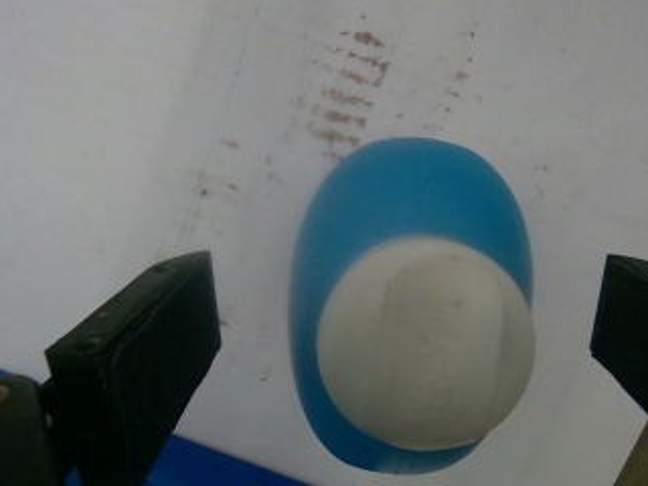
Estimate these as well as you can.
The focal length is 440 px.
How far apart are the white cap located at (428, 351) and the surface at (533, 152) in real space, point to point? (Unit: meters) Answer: Somewhere around 0.218m.
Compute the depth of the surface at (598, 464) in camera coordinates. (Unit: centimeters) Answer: Depth: 25.4cm.
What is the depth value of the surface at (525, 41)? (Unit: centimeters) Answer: Depth: 23.0cm.
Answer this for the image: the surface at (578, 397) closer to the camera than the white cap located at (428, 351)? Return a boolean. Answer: False
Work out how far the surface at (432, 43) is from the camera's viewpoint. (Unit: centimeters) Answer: Looks like 23.5cm.
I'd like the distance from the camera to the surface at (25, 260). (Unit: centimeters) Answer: 27.6cm or so.
